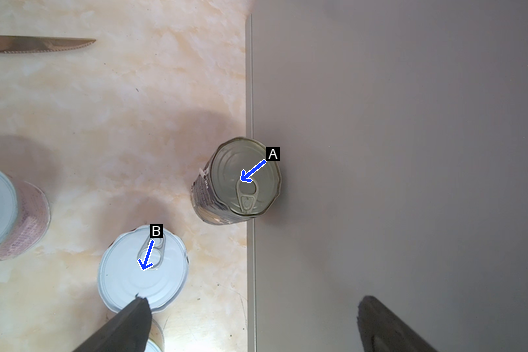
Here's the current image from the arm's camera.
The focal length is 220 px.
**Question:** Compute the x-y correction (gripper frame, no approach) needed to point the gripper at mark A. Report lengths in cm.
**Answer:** left by 0.6 centimeters; up by 0.0 centimeters

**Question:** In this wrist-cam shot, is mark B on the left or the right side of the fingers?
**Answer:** left

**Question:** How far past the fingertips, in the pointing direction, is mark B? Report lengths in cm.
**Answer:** about 8.5 centimeters

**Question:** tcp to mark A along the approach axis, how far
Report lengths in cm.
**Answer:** about 12.6 centimeters

